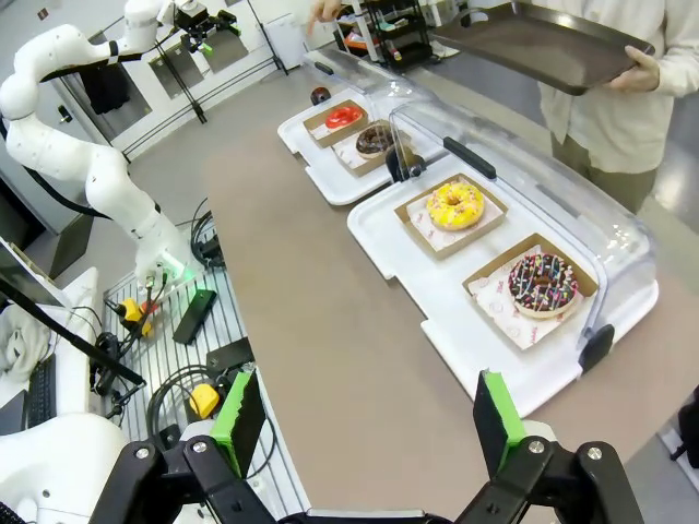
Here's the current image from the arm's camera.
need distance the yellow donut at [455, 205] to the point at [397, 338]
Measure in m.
I'd say 0.252 m.
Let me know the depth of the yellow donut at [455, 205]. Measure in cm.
Somewhere near 64.3 cm.
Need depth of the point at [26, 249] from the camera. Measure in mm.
Estimated at 3686 mm.
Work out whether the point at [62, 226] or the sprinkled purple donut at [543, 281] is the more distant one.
The farther one is the point at [62, 226].
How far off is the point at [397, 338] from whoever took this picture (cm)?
That's 54.8 cm.
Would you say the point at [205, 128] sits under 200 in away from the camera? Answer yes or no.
yes
